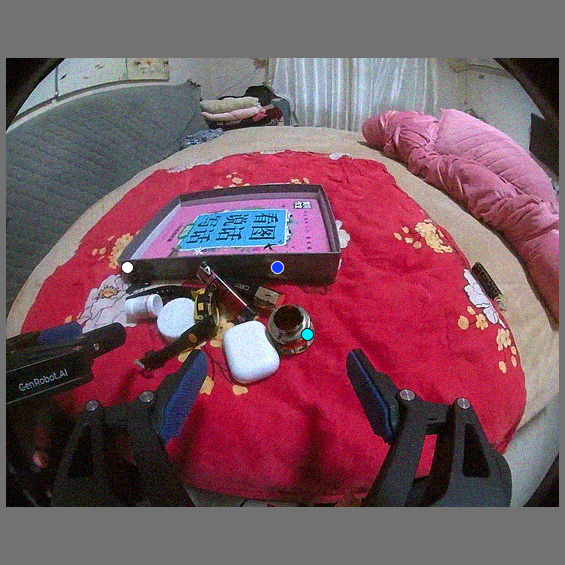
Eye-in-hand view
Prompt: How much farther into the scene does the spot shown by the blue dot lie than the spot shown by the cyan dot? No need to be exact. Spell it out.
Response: Five centimetres

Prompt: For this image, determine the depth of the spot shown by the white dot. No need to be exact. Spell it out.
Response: Twenty-five centimetres

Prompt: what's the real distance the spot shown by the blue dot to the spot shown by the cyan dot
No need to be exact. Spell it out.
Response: Nine centimetres

